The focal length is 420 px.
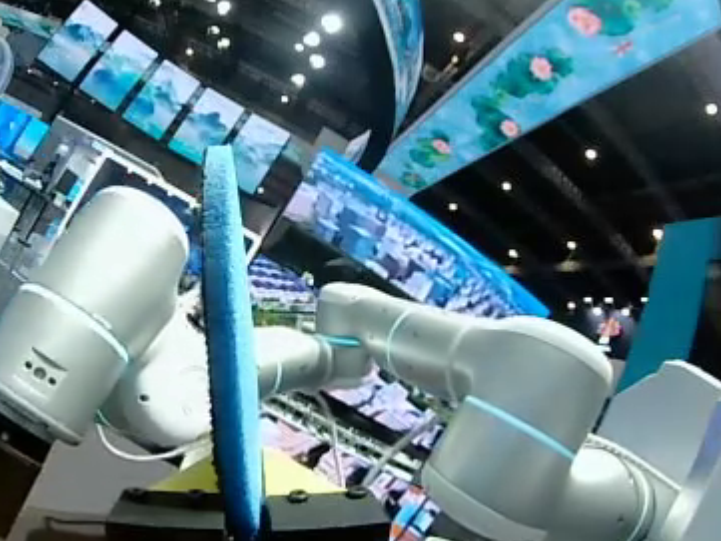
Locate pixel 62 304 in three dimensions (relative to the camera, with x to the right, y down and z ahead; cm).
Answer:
(-17.9, 1.9, 21.1)

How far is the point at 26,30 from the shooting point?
4.488 m

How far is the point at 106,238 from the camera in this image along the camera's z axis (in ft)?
0.809

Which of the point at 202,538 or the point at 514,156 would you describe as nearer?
the point at 202,538

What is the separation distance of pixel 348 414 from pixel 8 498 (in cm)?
232.7

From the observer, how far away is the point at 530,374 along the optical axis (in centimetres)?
31.5

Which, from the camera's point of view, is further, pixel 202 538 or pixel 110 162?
pixel 110 162

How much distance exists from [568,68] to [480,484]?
413.5 cm

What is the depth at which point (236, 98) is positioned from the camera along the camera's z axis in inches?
245.08

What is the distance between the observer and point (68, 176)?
16.732ft

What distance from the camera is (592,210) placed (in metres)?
5.194

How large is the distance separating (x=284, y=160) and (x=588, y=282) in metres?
5.458

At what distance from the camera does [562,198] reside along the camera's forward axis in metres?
5.348

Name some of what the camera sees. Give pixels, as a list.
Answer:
- insole [224,420]

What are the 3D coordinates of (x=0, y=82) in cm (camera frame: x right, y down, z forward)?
(-425.8, -251.3, 345.0)

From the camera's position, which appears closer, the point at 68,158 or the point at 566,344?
the point at 566,344

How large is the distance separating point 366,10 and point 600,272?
16.605 ft

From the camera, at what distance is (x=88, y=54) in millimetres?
5030
